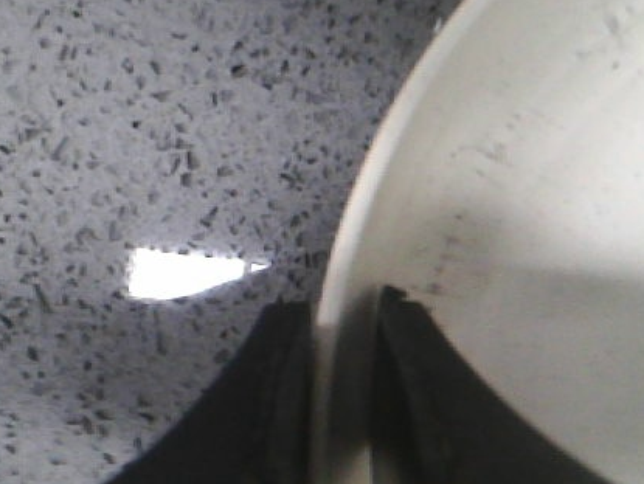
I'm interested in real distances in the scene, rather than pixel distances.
Operator: distance the spot at column 590, row 323 and the spot at column 121, row 259
Robot: 8.6 cm
Operator: Where along the depth axis is the spot at column 177, row 30, counting from the camera?
Robot: 13.5 cm
Operator: distance from camera to the spot at column 121, row 259?
Robot: 14.1 cm
Operator: How far is the spot at column 356, row 17 from where the picture was taken?
Robot: 13.1 cm
Operator: Where along the depth axis is the spot at column 590, row 323, counting from the camera?
Robot: 13.9 cm
Operator: Are the camera and the spot at column 199, row 315 separated by more than 5.7 cm? Return a boolean.
Robot: True
Operator: Give me the range from the camera to the spot at column 75, row 245.
Robot: 14.2 cm
Operator: Depth estimate for the spot at column 25, row 55, please.
Robot: 13.8 cm
